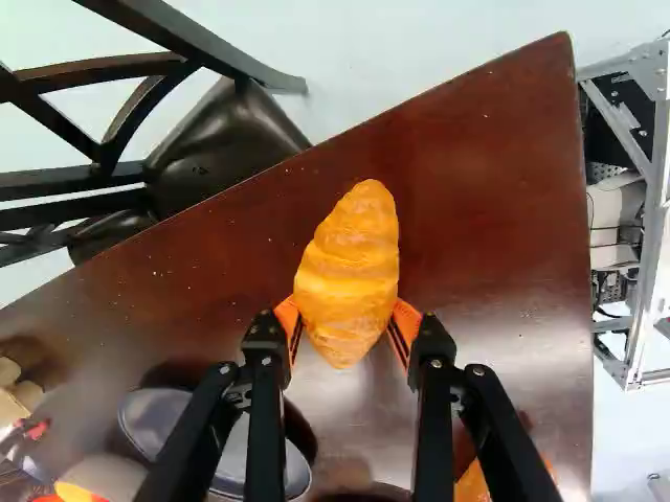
Q1. Check whether the table near (493, 208) lies at a greater depth than the surface at (623, 150).
A1. No.

Q2. Check whether the surface at (299, 87) lies at a greater depth than the croissant near (354, 268).
A2. Yes.

Q3. Check whether the surface at (471, 167) lies at a greater depth than the surface at (227, 70).
A3. No.

Q4. Check whether the surface at (77, 446) lies at a greater depth than the surface at (252, 199).
A4. Yes.

Q5. How far back from the lens is the surface at (224, 486) (millimeters)?
A5. 357 mm.

Q6. How far are the croissant near (354, 268) and the surface at (471, 167) from each other (millimeters)?
A6. 85 mm.

